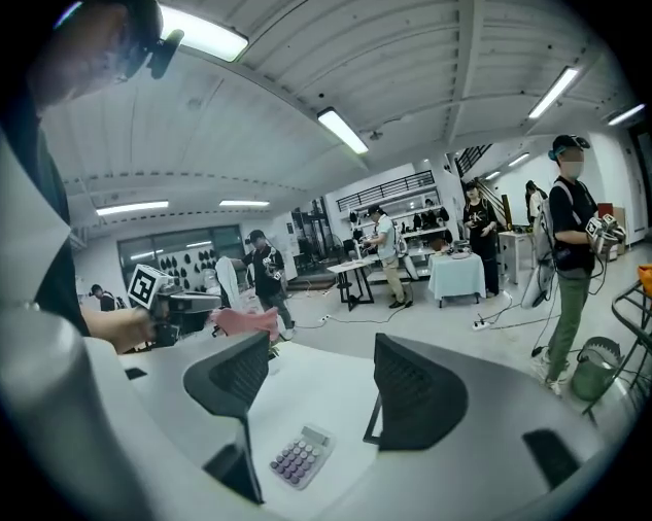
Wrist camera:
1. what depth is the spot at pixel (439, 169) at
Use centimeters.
260.6 cm.
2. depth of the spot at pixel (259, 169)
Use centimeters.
252.7 cm.
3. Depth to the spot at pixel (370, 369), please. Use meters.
0.457 m.
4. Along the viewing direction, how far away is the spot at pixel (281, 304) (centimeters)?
213.7 cm.
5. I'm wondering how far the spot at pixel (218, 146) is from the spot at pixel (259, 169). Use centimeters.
99.0 cm.
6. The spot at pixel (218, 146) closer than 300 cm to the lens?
Yes.
